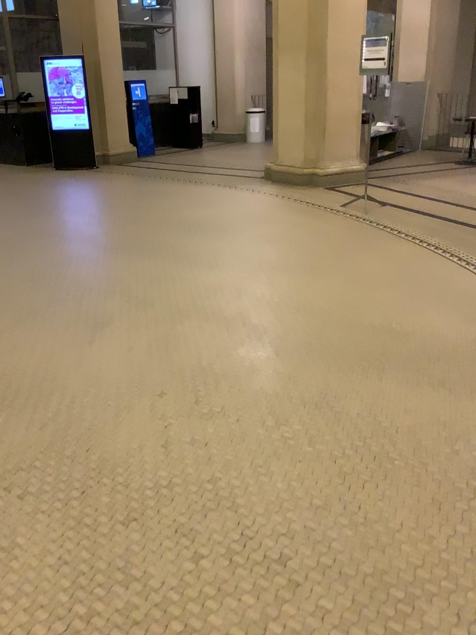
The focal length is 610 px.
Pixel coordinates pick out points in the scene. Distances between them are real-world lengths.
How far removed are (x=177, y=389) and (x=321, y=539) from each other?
1232mm

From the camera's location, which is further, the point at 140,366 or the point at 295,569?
the point at 140,366

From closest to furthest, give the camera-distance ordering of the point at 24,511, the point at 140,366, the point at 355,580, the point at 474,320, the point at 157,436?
1. the point at 355,580
2. the point at 24,511
3. the point at 157,436
4. the point at 140,366
5. the point at 474,320

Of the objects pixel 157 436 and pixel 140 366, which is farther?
pixel 140 366

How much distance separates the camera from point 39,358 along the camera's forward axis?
344 centimetres

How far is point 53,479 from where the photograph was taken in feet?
7.89

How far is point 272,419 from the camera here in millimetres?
2812

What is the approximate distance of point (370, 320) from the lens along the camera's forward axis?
3.81 m

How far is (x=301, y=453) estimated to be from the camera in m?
2.55

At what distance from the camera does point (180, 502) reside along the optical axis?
2269 mm

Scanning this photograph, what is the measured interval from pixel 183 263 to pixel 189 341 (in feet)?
4.86

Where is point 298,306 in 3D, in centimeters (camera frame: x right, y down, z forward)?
(40, -7, 407)

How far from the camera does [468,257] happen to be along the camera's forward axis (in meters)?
4.95

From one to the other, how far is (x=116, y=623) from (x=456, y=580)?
1.03 m

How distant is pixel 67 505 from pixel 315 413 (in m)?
1.17

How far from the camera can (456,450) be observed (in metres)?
2.54

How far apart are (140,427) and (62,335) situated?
48.3 inches

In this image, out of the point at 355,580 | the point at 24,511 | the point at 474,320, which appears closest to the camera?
the point at 355,580

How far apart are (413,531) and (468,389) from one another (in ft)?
3.64

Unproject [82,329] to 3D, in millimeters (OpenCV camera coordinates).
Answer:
(-973, 75, 3816)

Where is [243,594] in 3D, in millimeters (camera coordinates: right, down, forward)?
(17, 837, 1866)

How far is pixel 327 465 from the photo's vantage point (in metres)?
2.47
